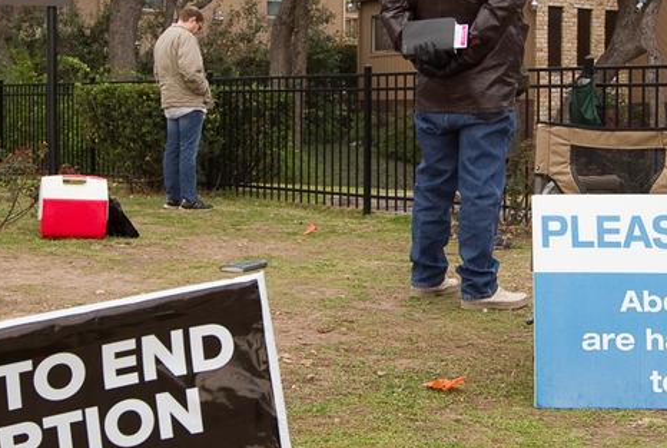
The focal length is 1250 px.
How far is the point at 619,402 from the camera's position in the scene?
15.3 feet

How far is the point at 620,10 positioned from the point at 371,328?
2098 cm

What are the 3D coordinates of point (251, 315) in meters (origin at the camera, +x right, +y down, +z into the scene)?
(-0.18, 0.20, 2.69)

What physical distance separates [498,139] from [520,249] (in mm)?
3054

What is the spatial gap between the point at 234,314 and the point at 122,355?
0.26 m

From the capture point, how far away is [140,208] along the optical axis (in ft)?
40.6

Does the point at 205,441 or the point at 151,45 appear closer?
the point at 205,441

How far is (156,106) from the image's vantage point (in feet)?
44.7

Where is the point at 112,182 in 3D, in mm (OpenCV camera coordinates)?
(-2667, -501, 14951)

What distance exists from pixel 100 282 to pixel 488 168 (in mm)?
2599

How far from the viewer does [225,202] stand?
43.2 feet

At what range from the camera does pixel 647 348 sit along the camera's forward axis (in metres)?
4.72

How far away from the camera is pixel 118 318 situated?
8.43 feet

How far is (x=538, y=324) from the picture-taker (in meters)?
4.70

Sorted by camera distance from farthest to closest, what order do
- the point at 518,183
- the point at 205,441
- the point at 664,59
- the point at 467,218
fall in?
the point at 664,59 > the point at 518,183 > the point at 467,218 > the point at 205,441

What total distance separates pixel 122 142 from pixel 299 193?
219cm

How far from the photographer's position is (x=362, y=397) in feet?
16.0

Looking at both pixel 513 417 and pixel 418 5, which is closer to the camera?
pixel 513 417

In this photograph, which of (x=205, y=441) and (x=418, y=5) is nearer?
(x=205, y=441)

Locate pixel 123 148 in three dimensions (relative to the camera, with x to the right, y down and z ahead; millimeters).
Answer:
(-2366, -856, 13999)

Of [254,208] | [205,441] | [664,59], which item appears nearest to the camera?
[205,441]

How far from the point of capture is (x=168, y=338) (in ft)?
8.56

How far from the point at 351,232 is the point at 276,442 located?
7789 millimetres
